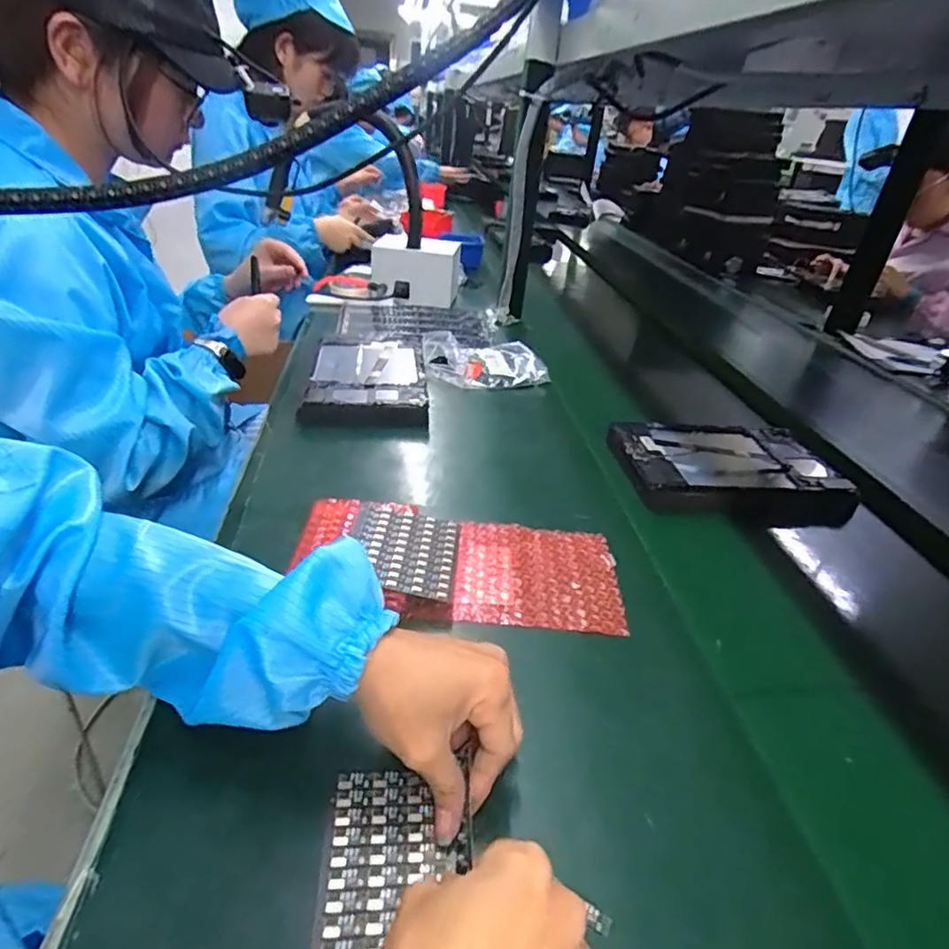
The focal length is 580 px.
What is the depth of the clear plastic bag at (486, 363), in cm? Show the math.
Endpoints: (422, 355), (548, 372)
Actual span: about 18.8 cm
Span in pixels = sqrt((548 - 422)^2 + (372 - 355)^2) = 127 px
Distance = focal length * actual span / span in pixels = 580 * 18.8 / 127 = 85.9 cm
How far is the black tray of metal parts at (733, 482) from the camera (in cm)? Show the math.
Endpoints: (624, 473), (855, 487)
Actual span: about 26.6 cm
Span in pixels = sqrt((855 - 624)^2 + (487 - 473)^2) = 231 px
Distance = focal length * actual span / span in pixels = 580 * 26.6 / 231 = 66.8 cm
